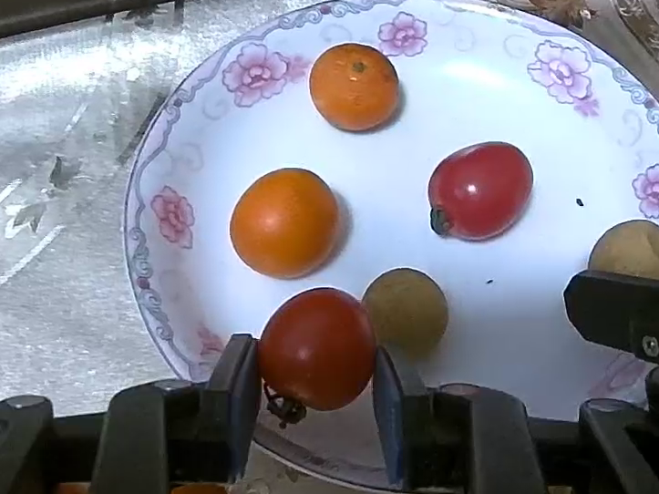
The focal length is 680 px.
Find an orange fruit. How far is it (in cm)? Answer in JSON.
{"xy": [285, 216], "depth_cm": 19.6}
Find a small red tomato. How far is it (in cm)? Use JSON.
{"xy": [483, 183], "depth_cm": 20.1}
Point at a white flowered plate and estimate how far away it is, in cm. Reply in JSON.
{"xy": [483, 72], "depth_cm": 24.9}
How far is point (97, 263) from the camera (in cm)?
22.3
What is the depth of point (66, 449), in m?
0.089
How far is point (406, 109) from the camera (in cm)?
25.0
